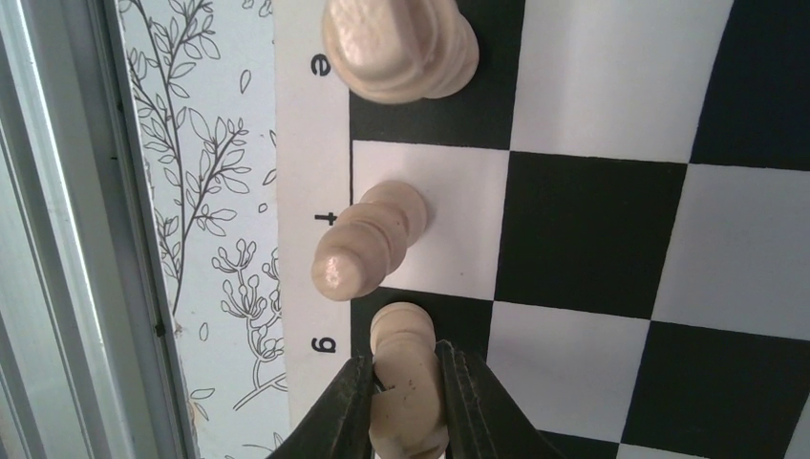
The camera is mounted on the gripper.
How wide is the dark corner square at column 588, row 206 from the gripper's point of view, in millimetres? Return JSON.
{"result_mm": 36}
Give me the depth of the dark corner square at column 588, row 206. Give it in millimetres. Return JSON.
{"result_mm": 92}
